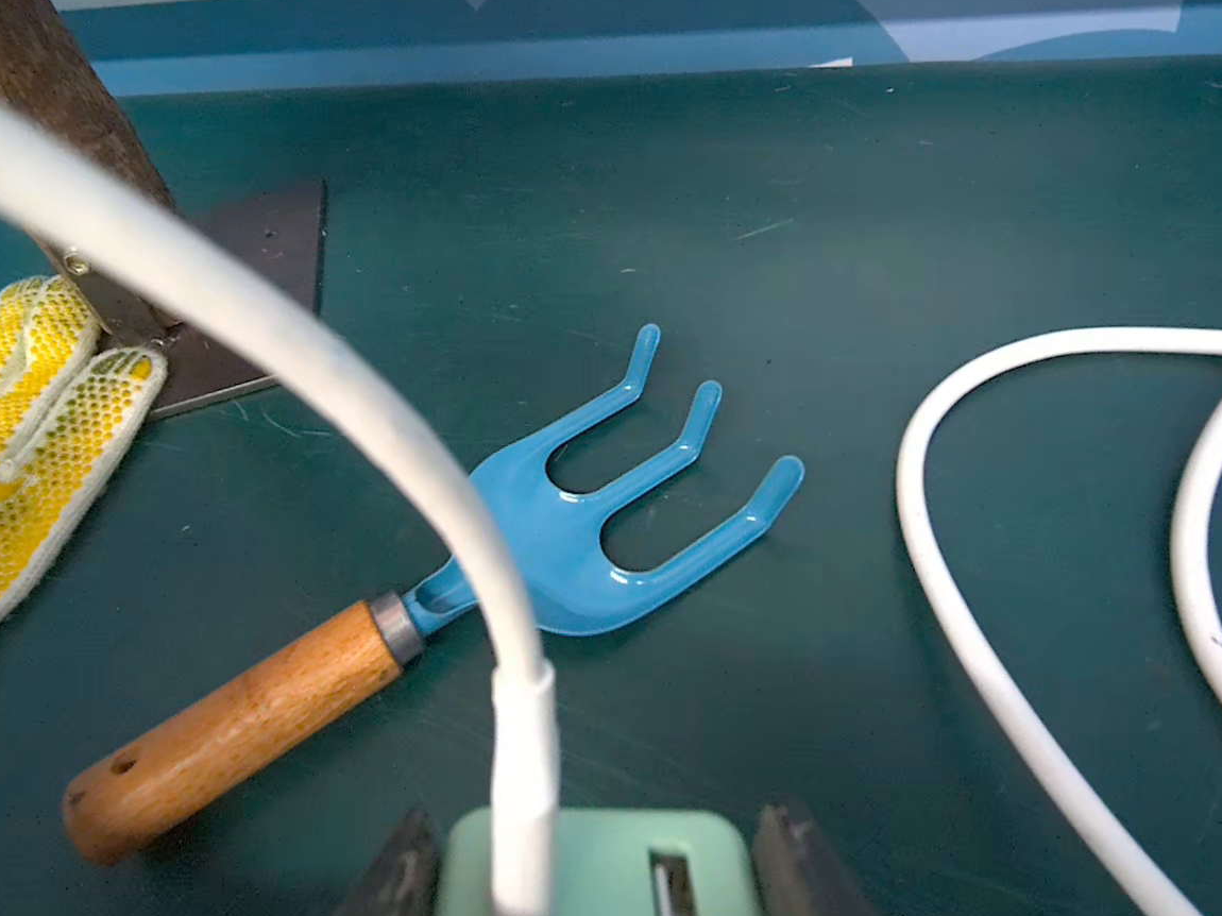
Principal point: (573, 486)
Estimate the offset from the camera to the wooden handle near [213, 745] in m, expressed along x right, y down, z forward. [-0.094, 0.070, 0.180]
